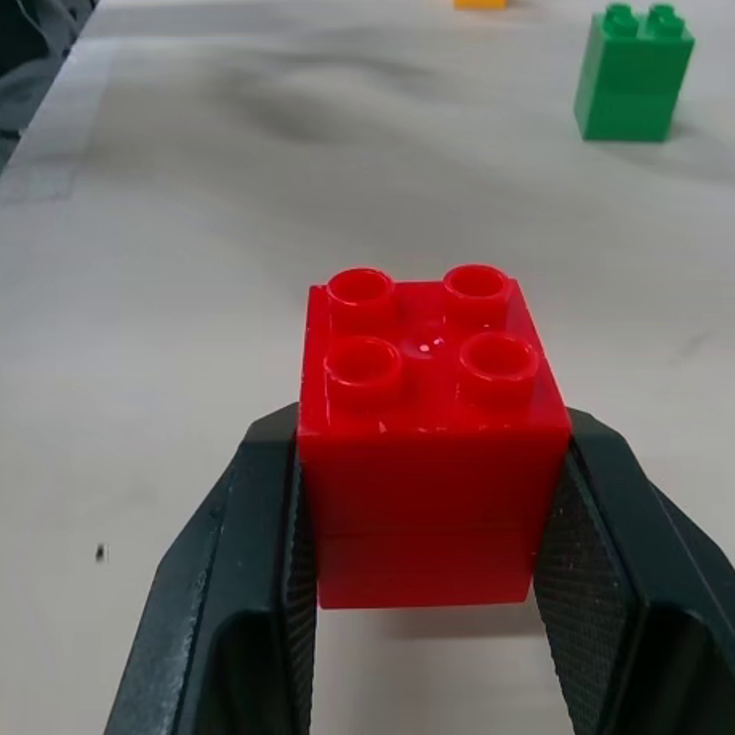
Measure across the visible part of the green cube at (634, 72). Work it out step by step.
Real span ≈ 4.6 cm
Opposite edges: (621, 140), (647, 10)
Span in the image = sqrt((647 - 621)^2 + (140 - 10)^2) = 133 px
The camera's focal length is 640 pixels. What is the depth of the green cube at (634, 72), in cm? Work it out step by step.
Distance from the camera = focal length * real span / span in the image = 640 * 4.6 / 133 = 22.1 cm
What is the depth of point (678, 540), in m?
0.063
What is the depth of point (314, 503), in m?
0.077
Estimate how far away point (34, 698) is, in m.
0.099
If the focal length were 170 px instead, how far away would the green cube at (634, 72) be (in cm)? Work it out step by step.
Distance from the camera = focal length * real span / span in the image = 170 * 4.6 / 133 = 5.9 cm
